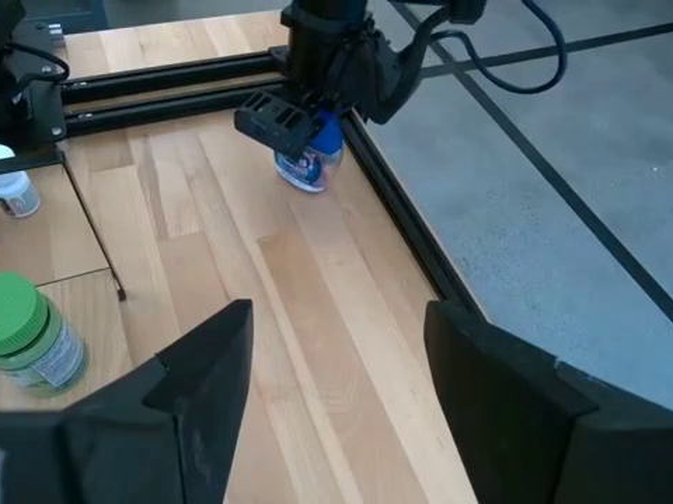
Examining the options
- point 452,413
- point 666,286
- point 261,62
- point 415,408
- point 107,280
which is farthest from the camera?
point 666,286

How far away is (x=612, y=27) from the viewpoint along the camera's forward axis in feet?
8.498

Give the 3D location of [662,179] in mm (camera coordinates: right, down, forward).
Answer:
(1299, -290, 1932)

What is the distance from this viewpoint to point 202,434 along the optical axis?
0.068 m

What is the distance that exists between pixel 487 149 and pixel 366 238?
153.0cm

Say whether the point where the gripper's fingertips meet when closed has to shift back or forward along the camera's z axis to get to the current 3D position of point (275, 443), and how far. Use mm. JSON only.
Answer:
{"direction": "forward", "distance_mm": 244}

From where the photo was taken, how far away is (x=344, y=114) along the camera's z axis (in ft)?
1.820

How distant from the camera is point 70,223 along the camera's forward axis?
42.4cm

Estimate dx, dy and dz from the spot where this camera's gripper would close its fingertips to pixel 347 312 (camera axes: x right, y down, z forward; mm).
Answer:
(9, 38, 316)

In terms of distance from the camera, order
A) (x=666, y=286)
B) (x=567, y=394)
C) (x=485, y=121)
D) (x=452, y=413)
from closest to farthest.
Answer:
(x=567, y=394) < (x=452, y=413) < (x=666, y=286) < (x=485, y=121)

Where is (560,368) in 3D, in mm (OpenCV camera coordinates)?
(36, 19, 76)

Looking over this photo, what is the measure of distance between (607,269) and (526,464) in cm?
178.2

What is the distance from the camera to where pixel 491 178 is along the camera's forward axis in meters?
1.757

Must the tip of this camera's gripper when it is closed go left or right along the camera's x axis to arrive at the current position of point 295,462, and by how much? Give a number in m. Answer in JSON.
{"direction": "left", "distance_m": 0.033}

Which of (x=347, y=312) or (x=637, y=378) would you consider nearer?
(x=347, y=312)

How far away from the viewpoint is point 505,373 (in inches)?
3.01

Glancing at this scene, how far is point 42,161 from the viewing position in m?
0.249

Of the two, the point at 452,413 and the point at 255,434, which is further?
the point at 255,434

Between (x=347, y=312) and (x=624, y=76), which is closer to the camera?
(x=347, y=312)

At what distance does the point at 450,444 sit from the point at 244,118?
31.1cm

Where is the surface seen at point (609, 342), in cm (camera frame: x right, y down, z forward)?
(82.5, 27.5, 145.6)

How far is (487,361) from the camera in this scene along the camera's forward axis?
3.20 inches

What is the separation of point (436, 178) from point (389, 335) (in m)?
1.363

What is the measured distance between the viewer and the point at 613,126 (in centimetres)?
207.4

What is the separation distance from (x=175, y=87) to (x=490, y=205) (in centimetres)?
136.0

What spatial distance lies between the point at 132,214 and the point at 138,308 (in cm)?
10.6

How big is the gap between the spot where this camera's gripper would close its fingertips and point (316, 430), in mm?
285
